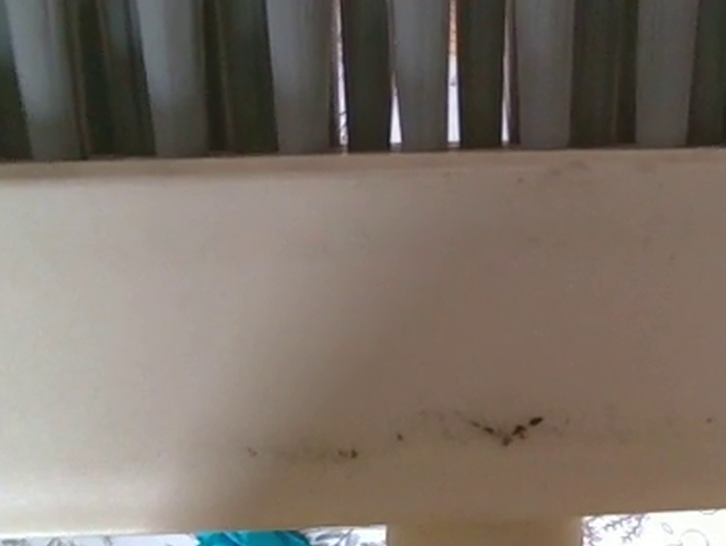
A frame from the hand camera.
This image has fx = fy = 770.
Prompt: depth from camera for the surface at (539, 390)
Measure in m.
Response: Roughly 0.060 m.

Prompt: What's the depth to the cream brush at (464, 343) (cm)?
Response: Roughly 5.9 cm.

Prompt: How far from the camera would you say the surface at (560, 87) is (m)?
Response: Roughly 0.064 m.

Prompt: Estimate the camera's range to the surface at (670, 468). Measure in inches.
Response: Roughly 2.4 in.

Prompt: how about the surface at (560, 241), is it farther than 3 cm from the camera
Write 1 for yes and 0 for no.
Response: 1

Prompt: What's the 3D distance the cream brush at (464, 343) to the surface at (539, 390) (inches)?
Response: Roughly 0.3 in.

